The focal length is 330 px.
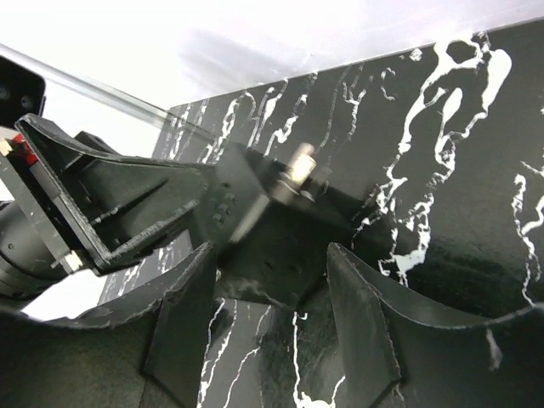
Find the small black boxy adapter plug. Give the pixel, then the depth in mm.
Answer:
[263,217], 137 mm

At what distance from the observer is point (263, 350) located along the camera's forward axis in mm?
198

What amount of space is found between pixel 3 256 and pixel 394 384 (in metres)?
0.222

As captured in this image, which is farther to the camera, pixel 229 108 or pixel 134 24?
pixel 229 108

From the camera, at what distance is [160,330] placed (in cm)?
7.5

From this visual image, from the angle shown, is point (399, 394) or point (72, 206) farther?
point (72, 206)

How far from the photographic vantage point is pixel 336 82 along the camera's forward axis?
221 mm

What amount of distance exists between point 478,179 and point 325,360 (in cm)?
10.6

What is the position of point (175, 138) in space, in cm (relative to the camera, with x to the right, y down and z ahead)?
(-14.6, -10.2, 48.7)

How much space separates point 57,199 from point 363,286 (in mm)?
170

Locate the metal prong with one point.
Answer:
(302,166)

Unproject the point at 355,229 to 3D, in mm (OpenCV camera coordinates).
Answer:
(41, 11, 170)

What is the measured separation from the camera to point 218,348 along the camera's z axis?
0.236m

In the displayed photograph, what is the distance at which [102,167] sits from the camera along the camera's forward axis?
190 millimetres

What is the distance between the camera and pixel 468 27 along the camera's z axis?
151 mm

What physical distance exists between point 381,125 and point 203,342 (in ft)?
0.453

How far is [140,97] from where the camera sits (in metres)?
0.562

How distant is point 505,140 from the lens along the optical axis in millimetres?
126

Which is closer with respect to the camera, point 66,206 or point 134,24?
point 66,206
